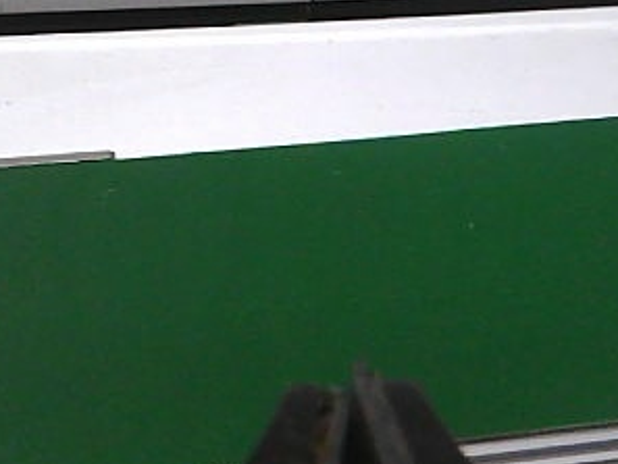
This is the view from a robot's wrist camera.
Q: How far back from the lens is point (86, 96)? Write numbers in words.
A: Twenty-two inches.
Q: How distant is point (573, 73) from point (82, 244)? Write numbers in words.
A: Twelve inches.
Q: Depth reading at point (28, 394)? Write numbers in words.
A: Thirteen inches.
